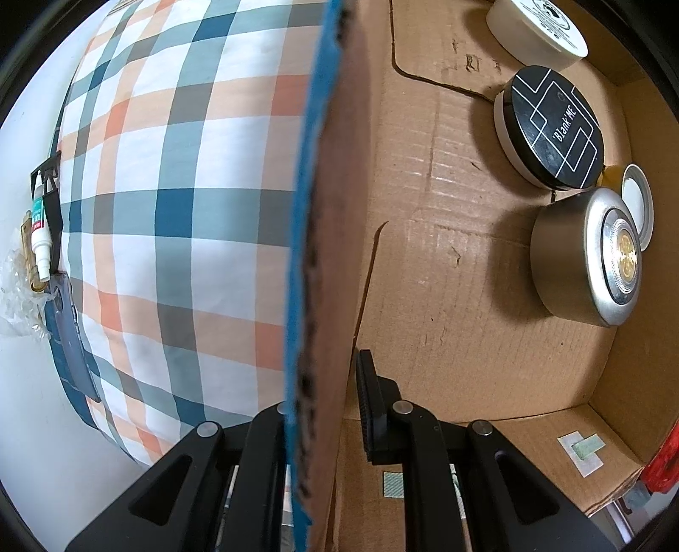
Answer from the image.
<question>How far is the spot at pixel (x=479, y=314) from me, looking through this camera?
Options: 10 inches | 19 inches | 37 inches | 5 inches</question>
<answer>5 inches</answer>
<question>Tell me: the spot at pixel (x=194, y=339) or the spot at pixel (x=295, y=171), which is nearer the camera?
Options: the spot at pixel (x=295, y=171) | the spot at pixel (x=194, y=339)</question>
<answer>the spot at pixel (x=295, y=171)</answer>
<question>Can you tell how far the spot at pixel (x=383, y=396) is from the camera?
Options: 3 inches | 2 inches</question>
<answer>3 inches</answer>
